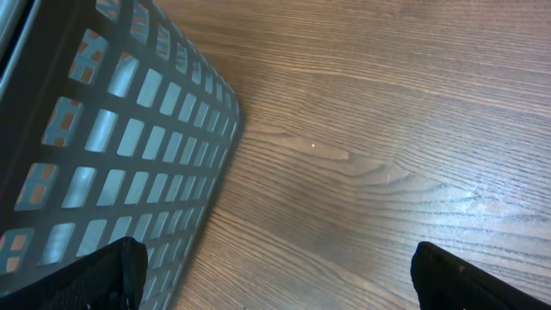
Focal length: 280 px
Operator: Approach-axis distance from fingertips to the grey plastic lattice basket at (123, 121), please.
Robot: 100 mm.
Operator: Work out how much the end effector should move sideways and vertically to point at the grey plastic lattice basket.
Robot: Left 98 mm, up 13 mm.
